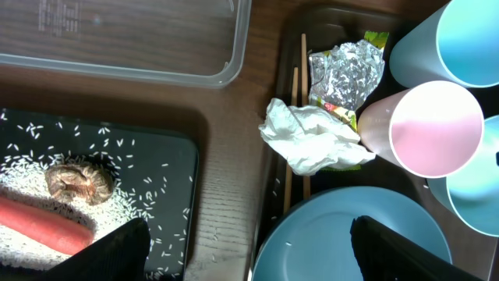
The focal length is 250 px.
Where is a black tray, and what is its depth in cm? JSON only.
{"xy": [161, 147], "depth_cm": 27.5}
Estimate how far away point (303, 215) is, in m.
0.26
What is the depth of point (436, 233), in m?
0.24
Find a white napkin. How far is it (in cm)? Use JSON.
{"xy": [309, 136], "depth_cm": 24.6}
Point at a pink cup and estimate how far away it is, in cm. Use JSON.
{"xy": [422, 125], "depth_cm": 24.2}
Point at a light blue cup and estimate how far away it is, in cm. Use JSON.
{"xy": [447, 51], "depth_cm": 25.5}
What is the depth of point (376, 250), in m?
0.08
